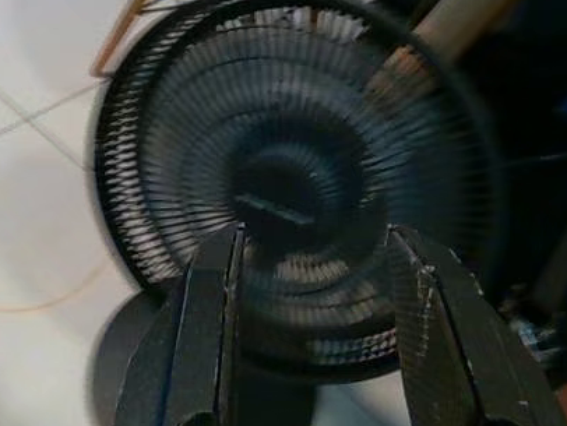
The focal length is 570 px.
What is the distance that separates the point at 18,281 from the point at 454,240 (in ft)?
2.10

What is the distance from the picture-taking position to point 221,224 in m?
0.47

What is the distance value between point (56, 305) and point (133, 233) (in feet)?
1.35

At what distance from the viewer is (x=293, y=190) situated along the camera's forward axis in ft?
1.48

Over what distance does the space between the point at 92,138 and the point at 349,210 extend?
0.21m

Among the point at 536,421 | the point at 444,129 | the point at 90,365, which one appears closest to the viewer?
the point at 536,421

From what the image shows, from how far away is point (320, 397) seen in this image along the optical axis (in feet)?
2.77

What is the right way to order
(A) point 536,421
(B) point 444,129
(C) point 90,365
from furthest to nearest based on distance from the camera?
(C) point 90,365 > (B) point 444,129 > (A) point 536,421

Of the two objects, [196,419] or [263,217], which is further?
[263,217]

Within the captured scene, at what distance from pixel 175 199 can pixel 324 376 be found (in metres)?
0.18

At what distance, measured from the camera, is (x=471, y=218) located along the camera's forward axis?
1.382ft

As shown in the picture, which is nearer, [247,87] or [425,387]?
[425,387]

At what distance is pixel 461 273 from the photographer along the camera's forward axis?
9.5 cm

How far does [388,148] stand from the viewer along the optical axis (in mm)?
431

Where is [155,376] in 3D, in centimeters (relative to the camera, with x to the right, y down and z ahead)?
(-1.6, 2.1, 7.4)

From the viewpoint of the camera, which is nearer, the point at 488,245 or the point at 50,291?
the point at 488,245

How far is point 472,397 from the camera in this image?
0.241ft

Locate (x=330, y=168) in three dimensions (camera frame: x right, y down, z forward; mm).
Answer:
(36, -35, 442)

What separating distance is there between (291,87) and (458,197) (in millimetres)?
150

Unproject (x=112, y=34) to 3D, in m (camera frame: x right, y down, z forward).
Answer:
(-0.292, -0.305, 0.933)

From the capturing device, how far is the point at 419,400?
89 millimetres

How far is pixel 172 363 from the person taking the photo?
75 mm

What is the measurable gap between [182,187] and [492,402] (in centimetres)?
41.1
